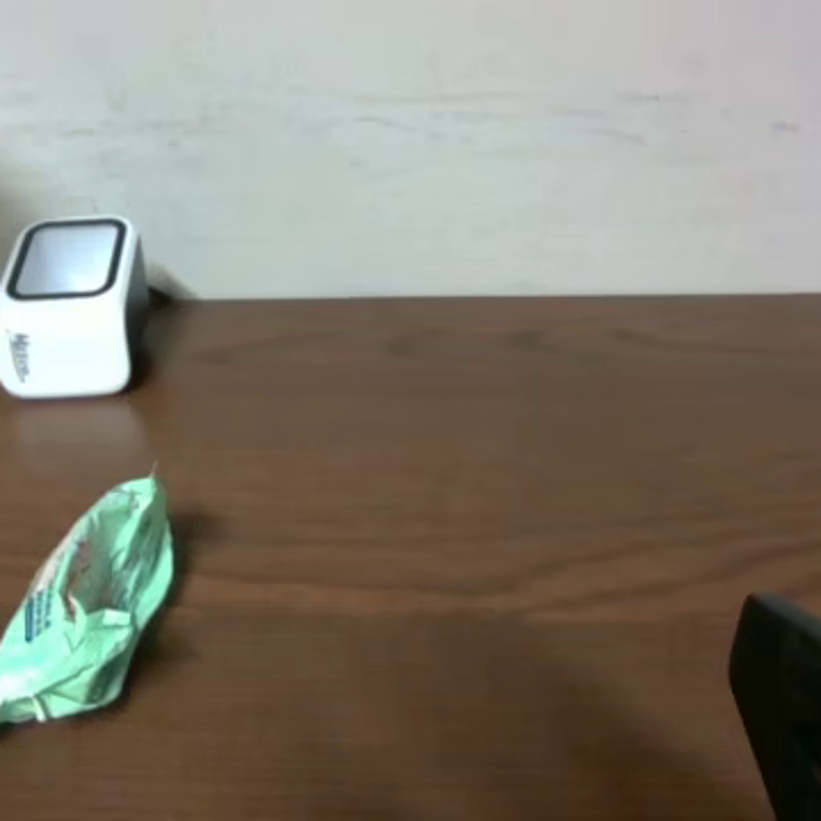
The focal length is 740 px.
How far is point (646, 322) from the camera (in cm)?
54.7
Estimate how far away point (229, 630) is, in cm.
31.5
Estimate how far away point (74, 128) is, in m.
0.556
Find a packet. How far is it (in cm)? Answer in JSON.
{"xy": [103, 580], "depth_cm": 29.0}
